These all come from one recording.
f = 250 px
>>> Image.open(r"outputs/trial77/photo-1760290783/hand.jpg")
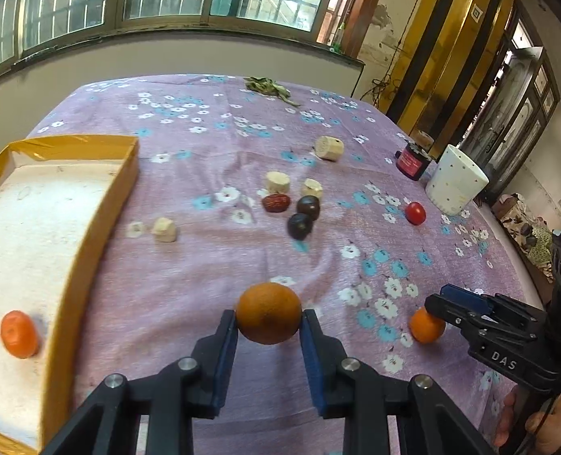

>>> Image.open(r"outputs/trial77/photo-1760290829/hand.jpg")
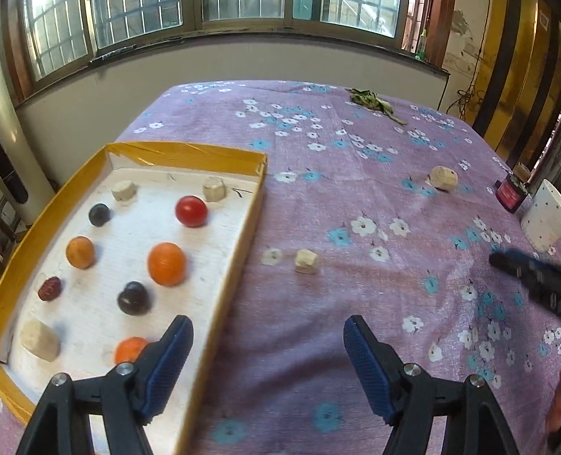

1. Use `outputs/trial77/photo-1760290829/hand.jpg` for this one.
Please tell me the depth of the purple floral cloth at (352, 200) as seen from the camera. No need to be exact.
0.27 m
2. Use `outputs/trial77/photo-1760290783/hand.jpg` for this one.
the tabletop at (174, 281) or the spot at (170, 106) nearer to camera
the tabletop at (174, 281)
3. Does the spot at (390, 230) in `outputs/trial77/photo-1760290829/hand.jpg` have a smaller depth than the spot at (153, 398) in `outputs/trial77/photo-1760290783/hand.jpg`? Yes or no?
no
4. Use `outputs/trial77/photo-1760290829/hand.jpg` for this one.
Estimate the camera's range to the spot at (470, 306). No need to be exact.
0.19 m
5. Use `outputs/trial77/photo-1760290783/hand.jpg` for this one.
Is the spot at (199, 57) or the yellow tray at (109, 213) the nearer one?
the yellow tray at (109, 213)
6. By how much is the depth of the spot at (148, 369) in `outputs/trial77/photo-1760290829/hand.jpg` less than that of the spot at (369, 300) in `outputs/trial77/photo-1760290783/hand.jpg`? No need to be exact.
0.15 m
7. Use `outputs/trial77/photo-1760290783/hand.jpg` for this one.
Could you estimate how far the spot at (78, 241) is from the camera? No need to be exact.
0.17 m
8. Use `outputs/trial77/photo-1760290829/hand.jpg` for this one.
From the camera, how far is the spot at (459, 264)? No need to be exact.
0.23 m
